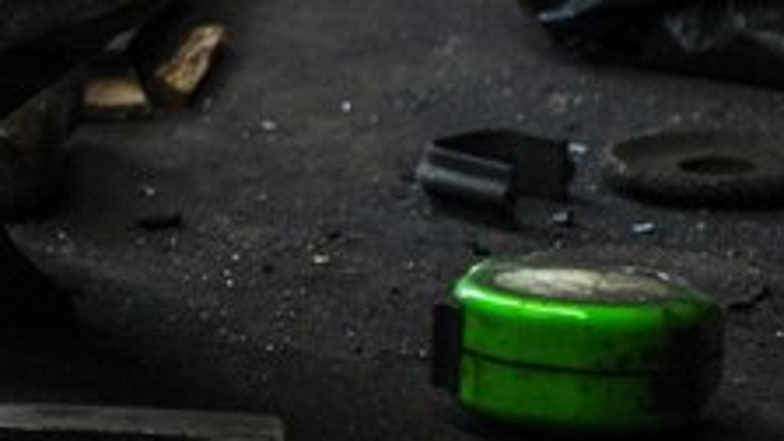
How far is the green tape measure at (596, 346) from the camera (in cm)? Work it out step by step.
Opposite edges: (433, 332), (724, 365)
True size ≈ 7.7 cm
Apparent size = sqrt((724 - 433)^2 + (365 - 332)^2) = 293 px
Focal length ≈ 5360 px
Distance = focal length * true size / apparent size = 5360 * 7.7 / 293 = 140.9 cm
